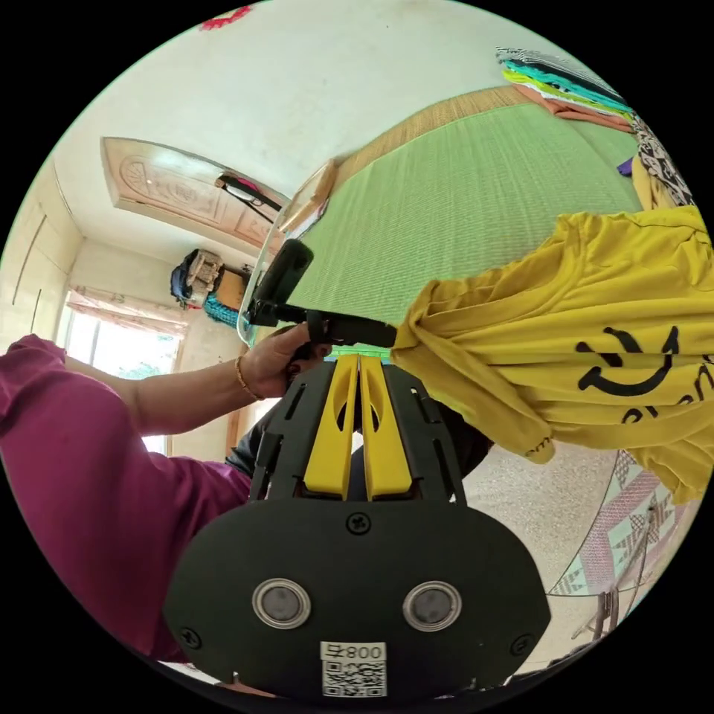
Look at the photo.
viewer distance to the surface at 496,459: 24 inches
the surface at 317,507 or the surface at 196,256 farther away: the surface at 196,256
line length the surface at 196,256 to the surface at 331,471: 107 inches
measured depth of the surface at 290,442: 3 inches
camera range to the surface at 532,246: 8 inches
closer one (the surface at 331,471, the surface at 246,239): the surface at 331,471
